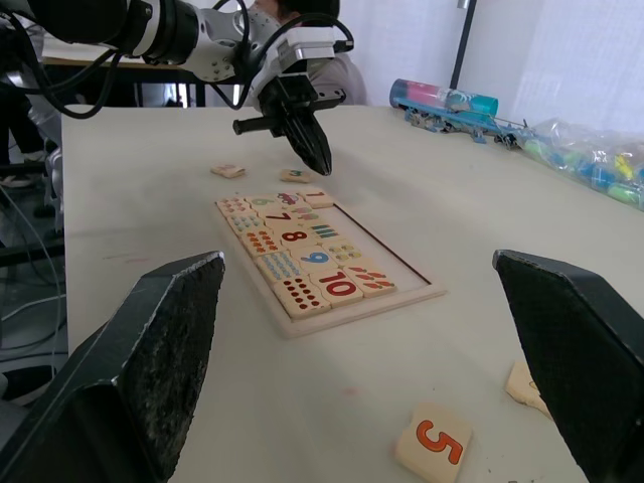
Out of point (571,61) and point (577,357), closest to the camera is point (577,357).
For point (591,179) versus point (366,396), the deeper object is point (591,179).
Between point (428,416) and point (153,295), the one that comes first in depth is point (153,295).
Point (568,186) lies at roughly 57 centimetres from the camera.
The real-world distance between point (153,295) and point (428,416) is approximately 17 centimetres.
